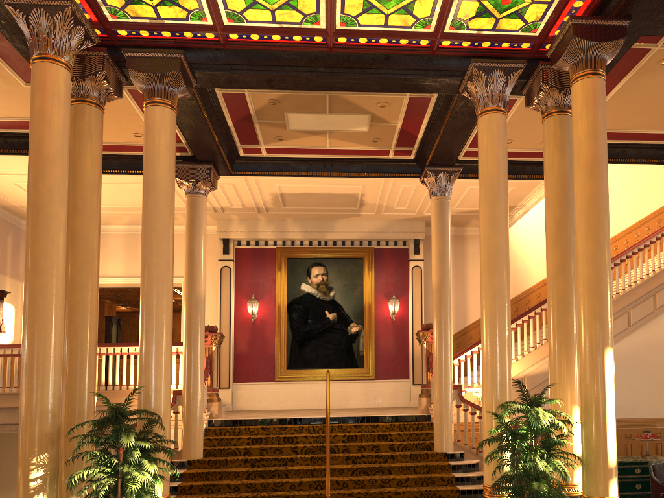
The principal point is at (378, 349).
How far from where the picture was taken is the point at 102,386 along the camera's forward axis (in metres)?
10.5

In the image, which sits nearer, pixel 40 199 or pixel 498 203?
pixel 40 199

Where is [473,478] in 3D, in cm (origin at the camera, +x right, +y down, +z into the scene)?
(157, 207, 902)

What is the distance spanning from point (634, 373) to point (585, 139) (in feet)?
22.5

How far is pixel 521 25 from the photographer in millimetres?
6460

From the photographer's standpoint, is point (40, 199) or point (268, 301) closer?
point (40, 199)

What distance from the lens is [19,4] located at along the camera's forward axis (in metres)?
5.42

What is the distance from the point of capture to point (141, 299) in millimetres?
6331

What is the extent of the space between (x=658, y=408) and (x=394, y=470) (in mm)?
5923

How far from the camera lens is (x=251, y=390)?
14.3 metres

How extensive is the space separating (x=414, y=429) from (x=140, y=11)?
295 inches

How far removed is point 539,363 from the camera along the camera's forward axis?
11296 millimetres

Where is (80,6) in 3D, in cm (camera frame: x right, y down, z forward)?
(-321, -365, 600)

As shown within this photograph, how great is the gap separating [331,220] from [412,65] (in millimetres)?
7560

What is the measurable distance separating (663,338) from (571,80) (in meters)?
7.14

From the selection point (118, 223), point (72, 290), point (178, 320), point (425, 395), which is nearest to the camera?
point (72, 290)

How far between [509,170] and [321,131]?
3648 millimetres

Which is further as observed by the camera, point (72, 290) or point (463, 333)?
point (463, 333)

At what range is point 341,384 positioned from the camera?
14.5 meters

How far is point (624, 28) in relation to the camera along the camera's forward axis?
5.92 meters

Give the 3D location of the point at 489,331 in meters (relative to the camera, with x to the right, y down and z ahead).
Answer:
(1.33, -0.21, 6.61)

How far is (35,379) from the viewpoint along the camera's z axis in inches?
210

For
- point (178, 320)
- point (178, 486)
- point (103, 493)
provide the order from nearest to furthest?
1. point (103, 493)
2. point (178, 486)
3. point (178, 320)
